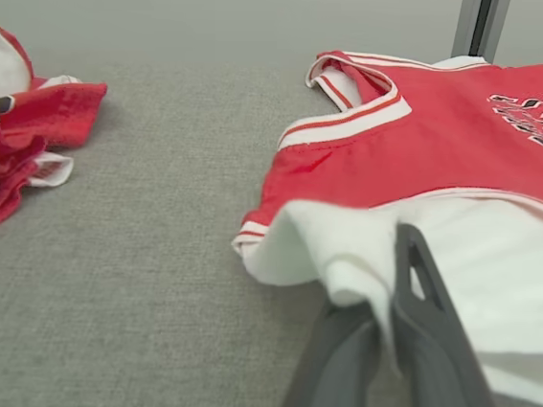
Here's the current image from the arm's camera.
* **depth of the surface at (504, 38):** 69.0 cm
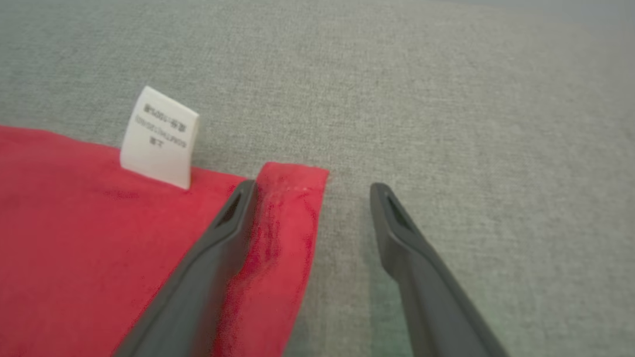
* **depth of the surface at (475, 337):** 5.5 cm
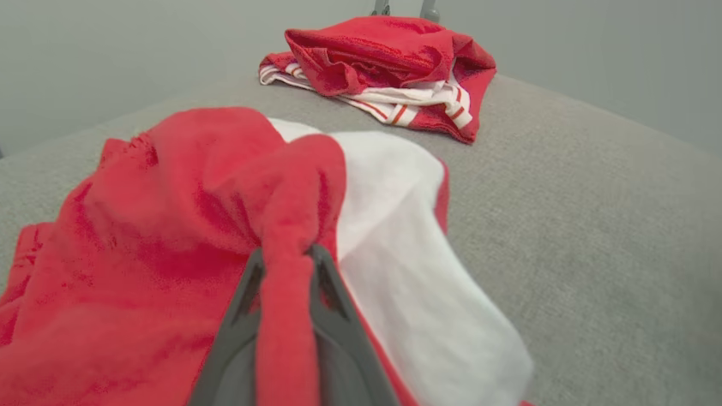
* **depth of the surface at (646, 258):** 28.4 cm
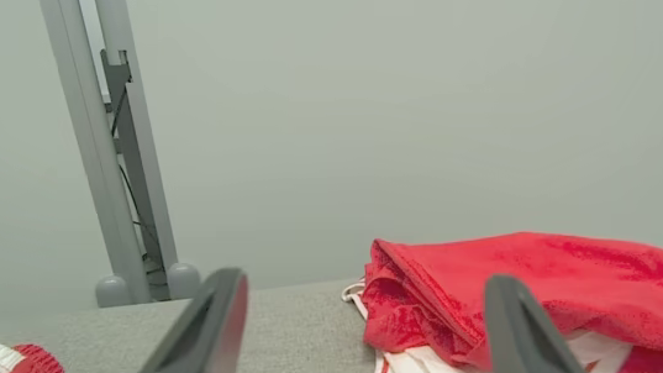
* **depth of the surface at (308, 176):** 74.9 cm
